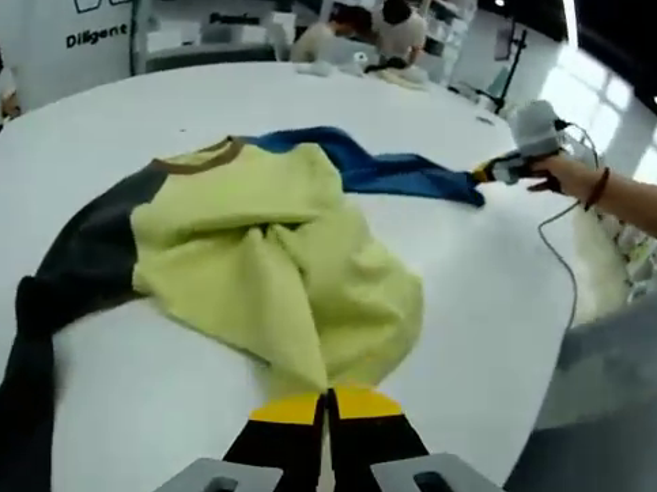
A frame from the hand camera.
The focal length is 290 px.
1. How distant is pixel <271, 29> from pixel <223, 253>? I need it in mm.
About 2406 millimeters apart.
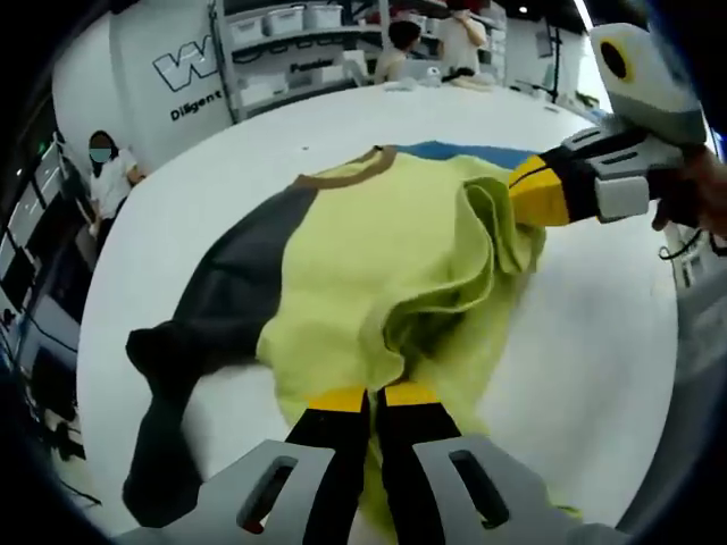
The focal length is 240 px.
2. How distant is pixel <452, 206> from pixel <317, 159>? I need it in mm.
About 210 millimeters apart.
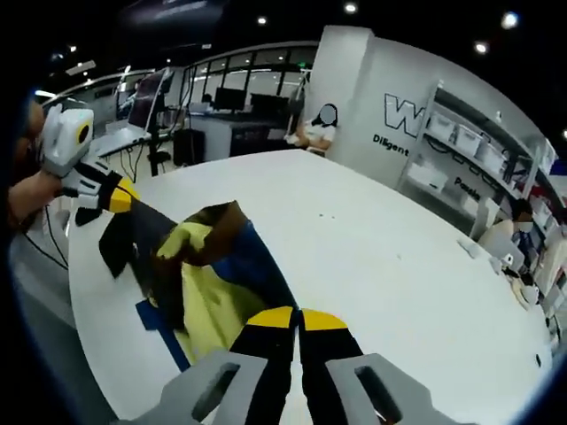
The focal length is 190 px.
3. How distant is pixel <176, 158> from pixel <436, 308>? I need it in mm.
About 2999 millimeters apart.
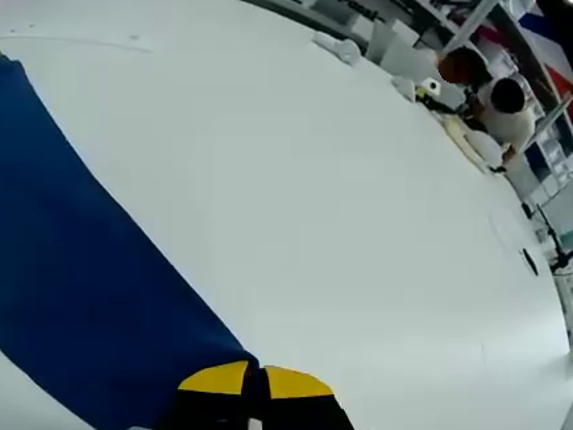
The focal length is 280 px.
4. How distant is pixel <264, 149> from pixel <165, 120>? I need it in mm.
About 88 millimeters apart.
